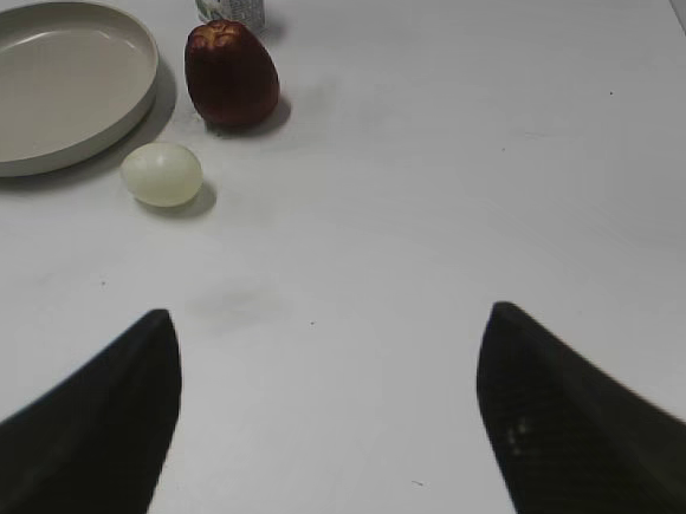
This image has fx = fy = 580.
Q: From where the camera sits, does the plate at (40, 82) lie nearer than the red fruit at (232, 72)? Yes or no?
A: no
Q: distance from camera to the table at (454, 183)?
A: 41.4 centimetres
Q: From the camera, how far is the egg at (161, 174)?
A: 37.3 centimetres
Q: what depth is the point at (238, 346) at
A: 35.2 centimetres
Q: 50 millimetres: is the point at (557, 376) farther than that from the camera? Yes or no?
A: yes
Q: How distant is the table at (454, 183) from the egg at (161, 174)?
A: 20.1 centimetres
